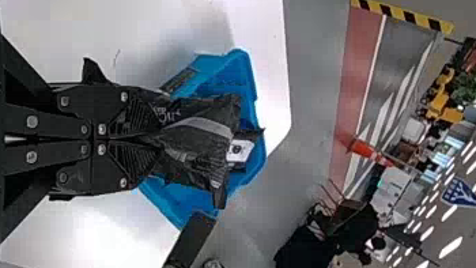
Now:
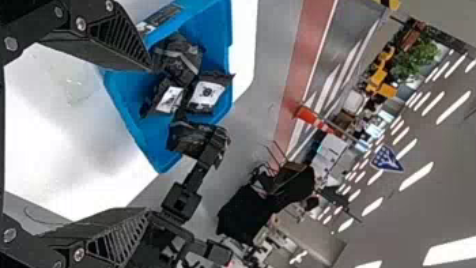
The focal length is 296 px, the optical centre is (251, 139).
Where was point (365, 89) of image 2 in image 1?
[425, 115]
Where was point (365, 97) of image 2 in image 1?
[426, 124]
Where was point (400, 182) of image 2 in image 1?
out of view
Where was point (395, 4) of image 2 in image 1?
[446, 28]
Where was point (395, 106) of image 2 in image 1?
[463, 131]
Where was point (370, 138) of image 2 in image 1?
[438, 167]
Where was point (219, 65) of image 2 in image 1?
[246, 120]
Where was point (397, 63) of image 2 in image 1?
[460, 84]
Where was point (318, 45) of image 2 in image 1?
[367, 77]
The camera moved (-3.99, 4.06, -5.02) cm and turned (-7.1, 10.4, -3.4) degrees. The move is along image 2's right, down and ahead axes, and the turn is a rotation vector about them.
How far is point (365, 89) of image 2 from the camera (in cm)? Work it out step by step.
In image 1: (425, 115)
Lens distortion: small
Corrected for the turn = (425, 115) rotated by (7.1, -10.4, 3.4) degrees = (363, 89)
Disparity in x = 363 - 365 = -2 px, too small to triangulate
Depth by eye ≈ 897.0 cm
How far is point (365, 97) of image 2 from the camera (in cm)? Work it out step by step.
In image 1: (426, 124)
Lens distortion: small
Corrected for the turn = (426, 124) rotated by (7.1, -10.4, 3.4) degrees = (363, 98)
Disparity in x = 363 - 365 = -2 px, too small to triangulate
Depth by eye ≈ 899.7 cm
